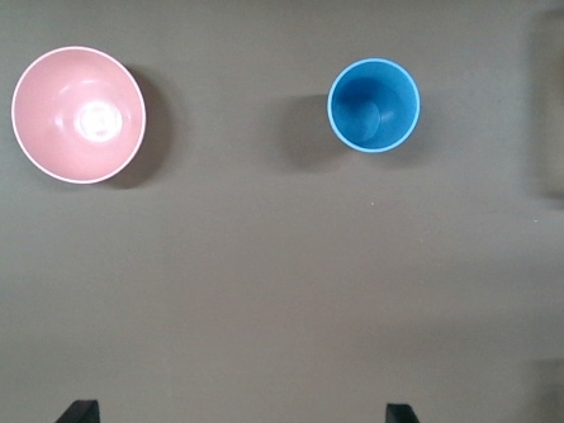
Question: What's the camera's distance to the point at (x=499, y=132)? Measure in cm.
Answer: Seen from the camera, the point at (x=499, y=132) lies at a depth of 55.3 centimeters.

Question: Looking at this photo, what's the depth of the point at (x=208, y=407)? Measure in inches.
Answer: In this image, the depth of the point at (x=208, y=407) is roughly 22.6 inches.

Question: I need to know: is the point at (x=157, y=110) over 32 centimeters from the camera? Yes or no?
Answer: yes

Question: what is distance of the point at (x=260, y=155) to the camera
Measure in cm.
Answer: The range from the camera to the point at (x=260, y=155) is 55.4 centimeters.

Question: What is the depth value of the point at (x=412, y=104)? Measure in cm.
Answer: The point at (x=412, y=104) has a depth from the camera of 45.8 centimeters.

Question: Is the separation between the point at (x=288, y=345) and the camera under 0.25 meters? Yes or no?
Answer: no

